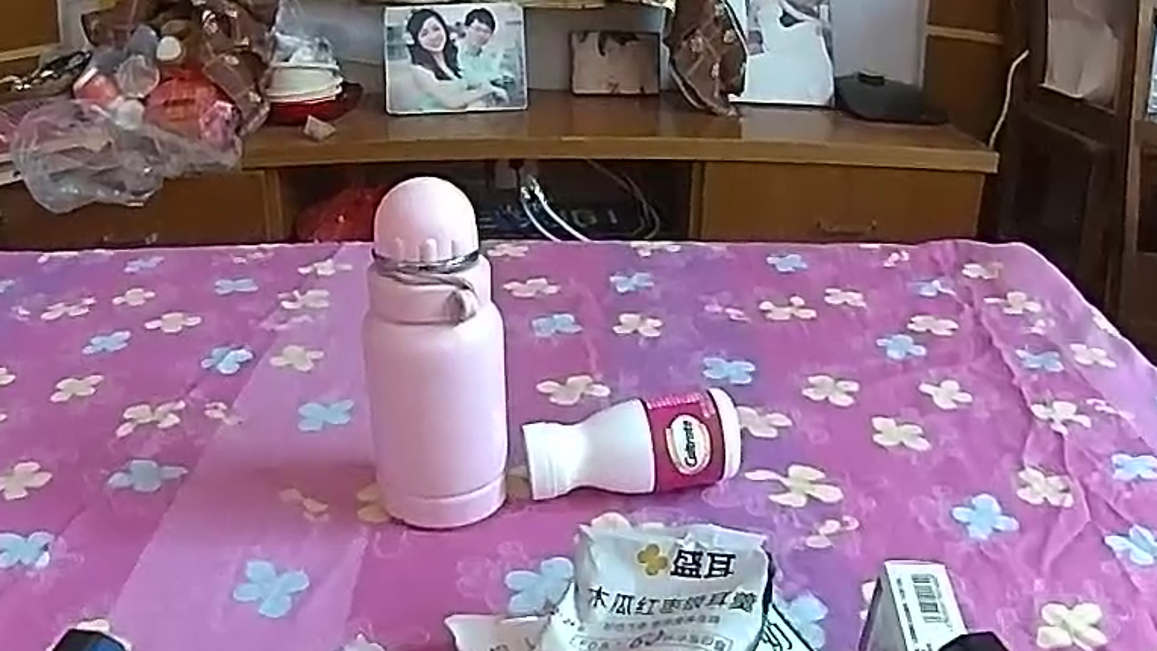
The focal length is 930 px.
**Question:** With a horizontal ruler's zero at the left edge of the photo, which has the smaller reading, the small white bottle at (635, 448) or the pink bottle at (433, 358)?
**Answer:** the pink bottle

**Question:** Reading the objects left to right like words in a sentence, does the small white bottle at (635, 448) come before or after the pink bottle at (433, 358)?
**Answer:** after

